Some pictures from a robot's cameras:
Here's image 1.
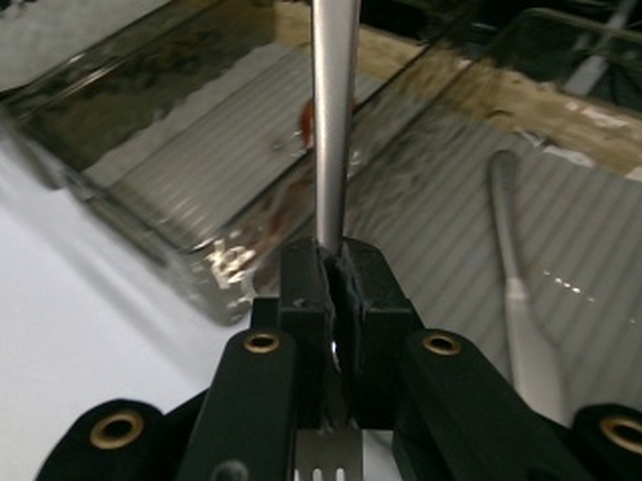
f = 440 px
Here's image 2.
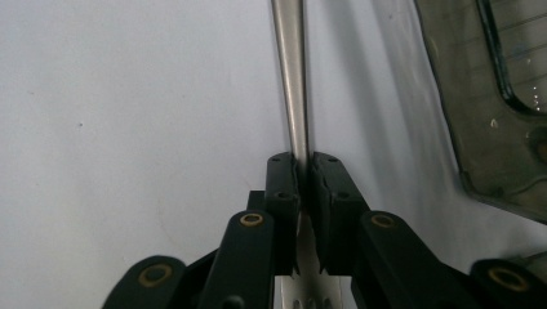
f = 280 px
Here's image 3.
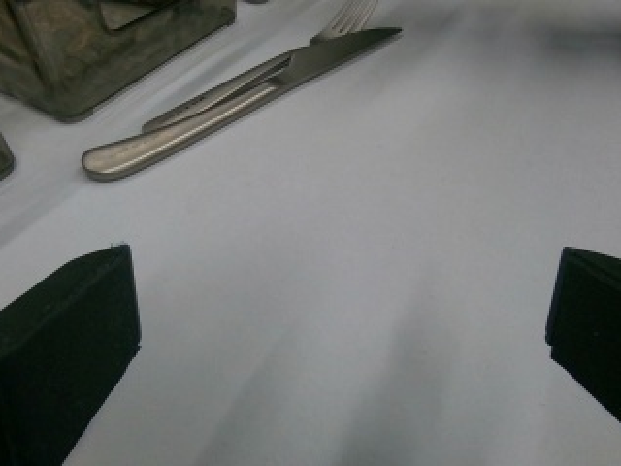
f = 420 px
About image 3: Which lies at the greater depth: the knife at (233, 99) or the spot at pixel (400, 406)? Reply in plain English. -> Ranking the knife at (233, 99) and the spot at pixel (400, 406) by depth, the farther comes out as the knife at (233, 99).
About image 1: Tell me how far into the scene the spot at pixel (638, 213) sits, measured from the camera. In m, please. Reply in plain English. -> The z-distance from the camera to the spot at pixel (638, 213) is 0.28 m.
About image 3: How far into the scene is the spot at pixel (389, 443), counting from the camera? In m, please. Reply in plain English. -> In camera coordinates, the spot at pixel (389, 443) has a depth of 0.13 m.
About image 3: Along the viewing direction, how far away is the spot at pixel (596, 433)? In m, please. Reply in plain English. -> The spot at pixel (596, 433) appears at a camera distance of 0.14 m.
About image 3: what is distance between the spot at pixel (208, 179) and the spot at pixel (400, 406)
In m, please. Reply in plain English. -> The distance of the spot at pixel (208, 179) from the spot at pixel (400, 406) is about 0.12 m.
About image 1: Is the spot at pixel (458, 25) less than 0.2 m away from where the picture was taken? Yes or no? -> no
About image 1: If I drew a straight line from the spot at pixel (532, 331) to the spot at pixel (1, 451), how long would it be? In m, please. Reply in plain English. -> Measured in 3D, the distance from the spot at pixel (532, 331) to the spot at pixel (1, 451) is 0.27 m.
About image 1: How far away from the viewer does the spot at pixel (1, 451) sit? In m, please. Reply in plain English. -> The spot at pixel (1, 451) appears at a camera distance of 0.20 m.
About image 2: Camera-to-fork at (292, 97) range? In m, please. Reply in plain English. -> The scene depth at the fork at (292, 97) is 0.10 m.
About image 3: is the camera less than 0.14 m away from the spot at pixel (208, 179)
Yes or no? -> no
